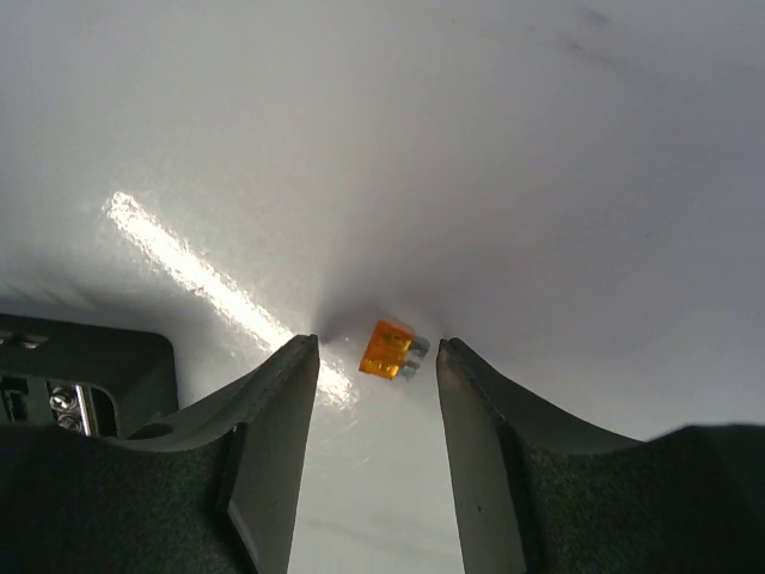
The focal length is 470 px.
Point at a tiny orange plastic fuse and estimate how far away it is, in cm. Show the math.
Pixel: (391, 340)
Edges: (376, 375), (397, 325)
Span in the image = √((397 - 376)² + (375 - 325)²) = 54 px
Physical span ≈ 1.8 cm
Distance from the camera = focal length × physical span / span in the image = 470 × 1.8 / 54 = 15.7 cm
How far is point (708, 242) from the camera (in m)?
0.131
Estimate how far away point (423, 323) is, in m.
0.149
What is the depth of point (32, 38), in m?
0.129
